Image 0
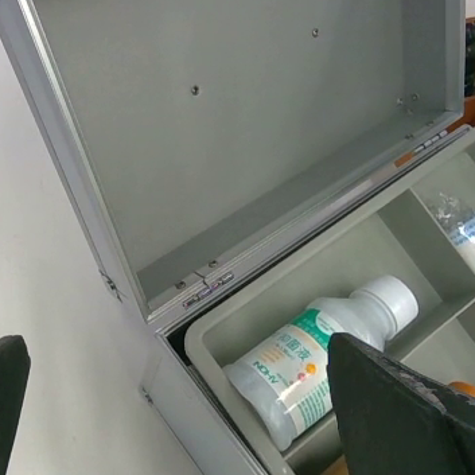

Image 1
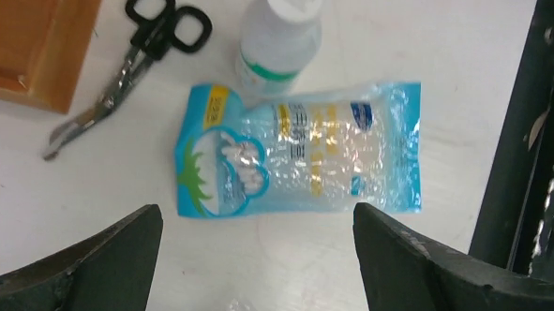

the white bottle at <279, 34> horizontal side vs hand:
right
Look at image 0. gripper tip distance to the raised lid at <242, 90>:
176 mm
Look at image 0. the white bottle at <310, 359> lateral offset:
right by 61 mm
